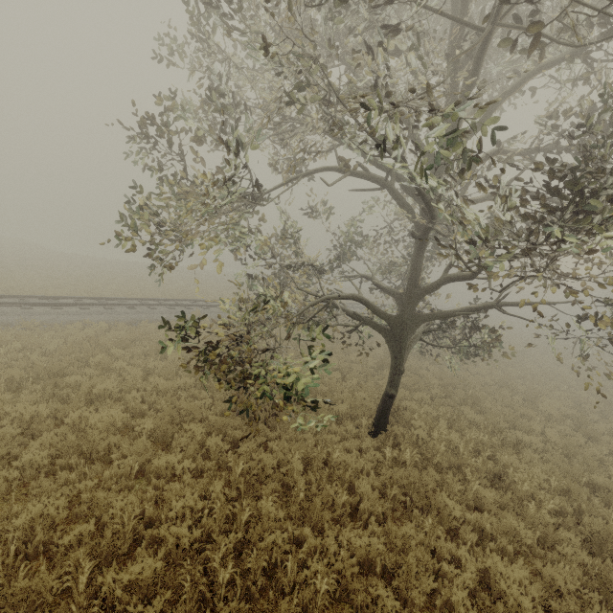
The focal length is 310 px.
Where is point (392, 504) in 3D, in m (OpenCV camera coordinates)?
(1.83, 4.22, 6.54)

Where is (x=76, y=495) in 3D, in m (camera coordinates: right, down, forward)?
(-4.35, 3.57, 5.79)

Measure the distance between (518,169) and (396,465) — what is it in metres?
7.09

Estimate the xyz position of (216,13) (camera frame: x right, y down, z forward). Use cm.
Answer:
(-196, -642, 672)

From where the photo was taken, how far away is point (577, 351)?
2934 cm

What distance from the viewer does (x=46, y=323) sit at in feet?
43.5

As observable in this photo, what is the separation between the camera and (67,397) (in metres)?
8.59

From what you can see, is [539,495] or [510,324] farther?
[510,324]

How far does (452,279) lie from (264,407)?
22.8ft

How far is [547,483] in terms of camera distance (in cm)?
796

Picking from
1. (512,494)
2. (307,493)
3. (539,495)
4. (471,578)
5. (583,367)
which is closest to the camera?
(471,578)

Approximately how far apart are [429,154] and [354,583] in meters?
9.22

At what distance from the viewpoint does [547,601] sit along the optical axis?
16.5 ft

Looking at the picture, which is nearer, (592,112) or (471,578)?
(471,578)

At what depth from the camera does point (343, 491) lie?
20.3 ft

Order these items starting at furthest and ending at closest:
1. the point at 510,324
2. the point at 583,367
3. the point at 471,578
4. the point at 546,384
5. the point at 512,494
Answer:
1. the point at 510,324
2. the point at 583,367
3. the point at 546,384
4. the point at 512,494
5. the point at 471,578

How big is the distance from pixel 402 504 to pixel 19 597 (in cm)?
635

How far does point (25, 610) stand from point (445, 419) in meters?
10.8

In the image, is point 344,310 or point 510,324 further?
point 510,324

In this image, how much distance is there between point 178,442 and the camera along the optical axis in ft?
24.0

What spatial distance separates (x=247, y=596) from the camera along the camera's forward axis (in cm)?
454
